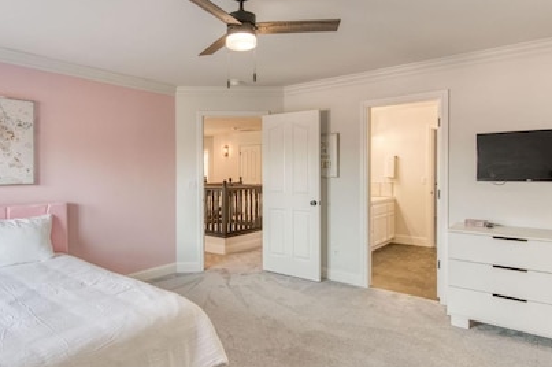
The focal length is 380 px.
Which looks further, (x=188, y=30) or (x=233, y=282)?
(x=233, y=282)

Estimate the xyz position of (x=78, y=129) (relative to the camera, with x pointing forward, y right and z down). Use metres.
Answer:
(3.67, -2.00, -0.55)

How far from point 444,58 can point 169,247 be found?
360 centimetres

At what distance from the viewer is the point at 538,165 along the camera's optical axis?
3329mm

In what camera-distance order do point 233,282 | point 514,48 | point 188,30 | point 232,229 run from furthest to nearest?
1. point 232,229
2. point 233,282
3. point 514,48
4. point 188,30

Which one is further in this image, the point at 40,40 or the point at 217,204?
the point at 217,204

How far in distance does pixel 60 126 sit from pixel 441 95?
12.1ft

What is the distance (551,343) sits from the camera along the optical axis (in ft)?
10.2

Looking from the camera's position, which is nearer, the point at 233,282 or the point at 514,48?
the point at 514,48

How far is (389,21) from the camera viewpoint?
2852mm

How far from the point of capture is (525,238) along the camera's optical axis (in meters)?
3.08

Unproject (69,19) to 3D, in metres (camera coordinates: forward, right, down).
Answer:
(2.56, -1.47, -1.16)

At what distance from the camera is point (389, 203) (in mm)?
6639

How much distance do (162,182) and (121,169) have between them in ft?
1.91

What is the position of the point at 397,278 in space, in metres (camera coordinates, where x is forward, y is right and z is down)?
(4.77, 1.41, 1.13)

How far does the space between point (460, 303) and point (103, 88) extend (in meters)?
3.90

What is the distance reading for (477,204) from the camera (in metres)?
3.71

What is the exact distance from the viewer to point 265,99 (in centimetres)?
493

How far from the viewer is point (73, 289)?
88.1 inches

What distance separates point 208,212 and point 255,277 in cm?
214

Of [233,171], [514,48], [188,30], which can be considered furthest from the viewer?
[233,171]

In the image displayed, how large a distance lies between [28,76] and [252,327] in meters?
3.00

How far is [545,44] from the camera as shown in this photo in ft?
11.0
